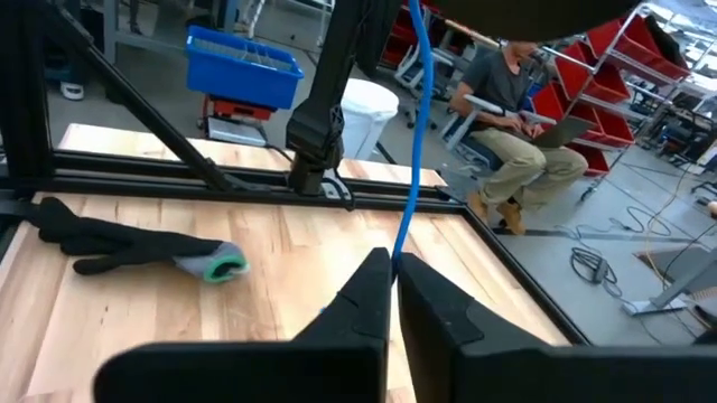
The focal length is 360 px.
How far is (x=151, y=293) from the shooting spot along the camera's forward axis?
1.290 feet

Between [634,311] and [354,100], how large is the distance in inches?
82.04

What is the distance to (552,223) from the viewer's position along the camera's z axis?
9.387 ft

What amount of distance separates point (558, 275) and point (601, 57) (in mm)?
1562

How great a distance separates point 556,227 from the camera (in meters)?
2.800

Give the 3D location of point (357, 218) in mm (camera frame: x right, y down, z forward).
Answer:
(-4, 28, 643)

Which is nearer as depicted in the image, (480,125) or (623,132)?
(480,125)

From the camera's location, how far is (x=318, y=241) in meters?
0.560

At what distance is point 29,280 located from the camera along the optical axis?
0.359 metres

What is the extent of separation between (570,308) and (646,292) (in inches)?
35.52

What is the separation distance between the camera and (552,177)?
7.005 feet

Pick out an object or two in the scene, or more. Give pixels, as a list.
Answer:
- strand (422, 101)
- blue cord (402, 231)

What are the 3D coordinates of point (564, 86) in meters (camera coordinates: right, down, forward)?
(1.545, -0.882, 2.725)

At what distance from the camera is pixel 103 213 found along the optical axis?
45.8cm

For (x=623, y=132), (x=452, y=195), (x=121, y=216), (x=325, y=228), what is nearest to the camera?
(x=121, y=216)

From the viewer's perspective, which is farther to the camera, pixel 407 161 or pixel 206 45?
pixel 407 161

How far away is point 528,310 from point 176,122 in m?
2.080

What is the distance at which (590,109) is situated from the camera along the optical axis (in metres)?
2.903
